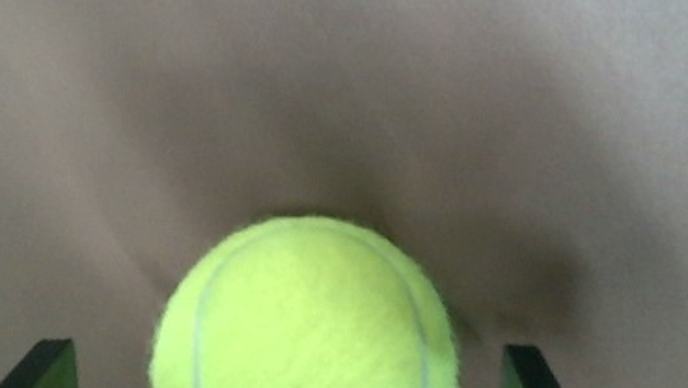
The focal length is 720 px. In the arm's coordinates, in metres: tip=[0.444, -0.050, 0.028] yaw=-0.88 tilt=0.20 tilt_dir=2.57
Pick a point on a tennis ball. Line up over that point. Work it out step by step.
Tennis ball: at (304, 362)
Spot straight below the gripper: (296, 362)
Gap right in the picture ≈ 0.008 m
Gap up in the picture ≈ 0.013 m
Picture right, in the arm's axes = (cos(yaw), sin(yaw)) = (cos(-0.88), sin(-0.88)) = (0.637, -0.771)
Picture up, in the arm's axes = (-sin(yaw), cos(yaw)) = (0.771, 0.637)
Move = gap right × picture right + gap up × picture up = 0.008 × (0.637, -0.771) + 0.013 × (0.771, 0.637) = (0.015, 0.002) m
Goal = tip + move = (0.444, -0.050) + (0.015, 0.002) = (0.459, -0.048) m
Distance to move = √(0.015² + 0.002²) = 0.015 m
Lined up before the move (within 0.02 m)? 0.015 < 0.02, so yes
